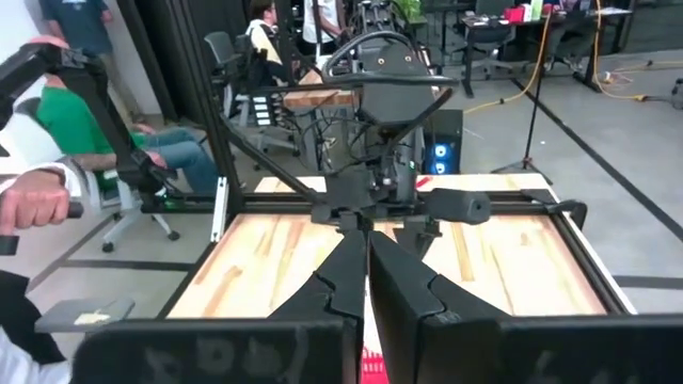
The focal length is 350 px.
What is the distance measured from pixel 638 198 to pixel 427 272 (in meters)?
2.808

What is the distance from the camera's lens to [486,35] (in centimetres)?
413.4

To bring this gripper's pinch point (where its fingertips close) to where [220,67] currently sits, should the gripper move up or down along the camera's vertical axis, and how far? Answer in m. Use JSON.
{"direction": "up", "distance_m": 0.604}

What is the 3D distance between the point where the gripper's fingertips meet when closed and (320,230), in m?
0.690

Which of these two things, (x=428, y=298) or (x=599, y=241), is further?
(x=599, y=241)

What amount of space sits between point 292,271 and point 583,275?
0.526 metres

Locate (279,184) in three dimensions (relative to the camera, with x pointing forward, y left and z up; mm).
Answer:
(976, 169, 14)

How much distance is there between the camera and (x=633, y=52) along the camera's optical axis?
461.6 centimetres

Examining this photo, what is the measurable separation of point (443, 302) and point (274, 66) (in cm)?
214.6

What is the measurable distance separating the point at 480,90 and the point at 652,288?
3346mm

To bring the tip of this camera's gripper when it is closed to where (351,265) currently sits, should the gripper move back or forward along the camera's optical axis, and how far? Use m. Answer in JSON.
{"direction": "back", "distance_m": 0.029}

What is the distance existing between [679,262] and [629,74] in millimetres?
3629

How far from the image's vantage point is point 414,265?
0.264ft

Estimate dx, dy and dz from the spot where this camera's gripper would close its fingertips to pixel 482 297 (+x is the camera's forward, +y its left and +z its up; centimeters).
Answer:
(47.7, -23.3, -16.5)

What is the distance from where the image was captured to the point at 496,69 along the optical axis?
4.963 m

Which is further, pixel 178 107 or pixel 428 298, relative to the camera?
pixel 178 107

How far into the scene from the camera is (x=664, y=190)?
2215 mm

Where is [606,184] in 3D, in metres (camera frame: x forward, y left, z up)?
(2.358, -1.834, 0.034)

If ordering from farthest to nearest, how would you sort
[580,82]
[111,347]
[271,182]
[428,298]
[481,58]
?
1. [481,58]
2. [580,82]
3. [271,182]
4. [428,298]
5. [111,347]

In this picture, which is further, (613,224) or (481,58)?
(481,58)

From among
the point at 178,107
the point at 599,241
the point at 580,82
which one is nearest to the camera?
the point at 599,241

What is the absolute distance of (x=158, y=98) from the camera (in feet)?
12.550

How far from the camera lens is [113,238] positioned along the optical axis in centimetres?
222.5

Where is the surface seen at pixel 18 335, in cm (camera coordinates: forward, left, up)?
(92.1, 85.7, -39.2)

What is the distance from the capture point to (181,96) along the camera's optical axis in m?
3.851

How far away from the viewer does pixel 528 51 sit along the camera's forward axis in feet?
14.759

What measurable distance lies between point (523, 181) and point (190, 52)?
816 millimetres
